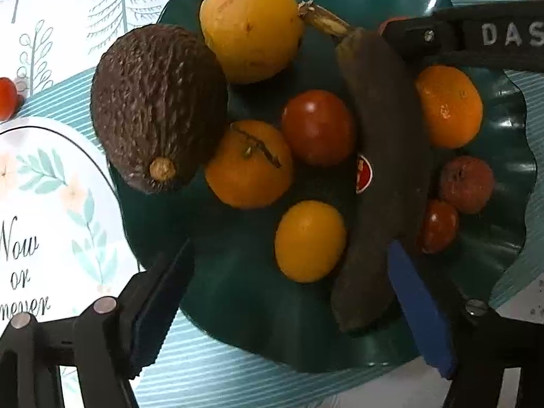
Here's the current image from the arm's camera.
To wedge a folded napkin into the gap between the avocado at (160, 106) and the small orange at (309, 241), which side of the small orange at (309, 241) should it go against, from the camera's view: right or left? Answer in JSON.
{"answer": "left"}
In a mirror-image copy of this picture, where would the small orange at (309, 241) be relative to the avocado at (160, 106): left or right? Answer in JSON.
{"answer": "left"}
